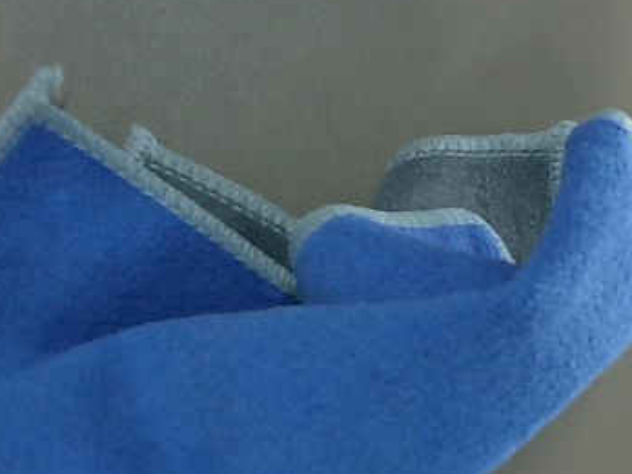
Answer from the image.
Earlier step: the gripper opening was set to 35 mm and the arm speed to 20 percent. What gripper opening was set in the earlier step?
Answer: 35 mm
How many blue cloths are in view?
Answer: One
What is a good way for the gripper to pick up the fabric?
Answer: Pinch a raised fold or edge gently and lift slowly so the fabric doesn't slip.
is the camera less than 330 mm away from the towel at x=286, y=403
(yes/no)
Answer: yes
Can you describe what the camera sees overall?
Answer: A crumpled, soft-looking cloth lies on a plain grey-brown surface. It is bright blue with pale stitched edging, and grey patches show where it is folded. Nothing else is clearly visible around it.
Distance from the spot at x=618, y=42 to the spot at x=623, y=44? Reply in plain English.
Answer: Just about 2 mm.
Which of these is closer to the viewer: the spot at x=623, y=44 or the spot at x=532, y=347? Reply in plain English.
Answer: The spot at x=532, y=347 is closer to the camera.
